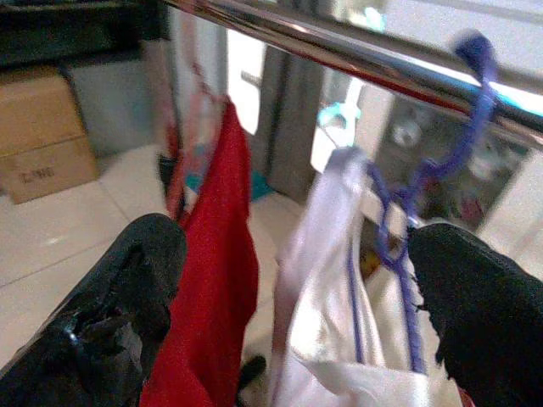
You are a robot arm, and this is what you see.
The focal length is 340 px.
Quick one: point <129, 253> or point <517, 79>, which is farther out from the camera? point <517, 79>
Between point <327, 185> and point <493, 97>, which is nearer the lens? point <493, 97>
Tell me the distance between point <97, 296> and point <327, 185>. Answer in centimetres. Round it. 23 cm
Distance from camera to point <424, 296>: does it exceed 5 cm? yes
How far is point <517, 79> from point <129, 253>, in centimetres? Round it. 12 cm
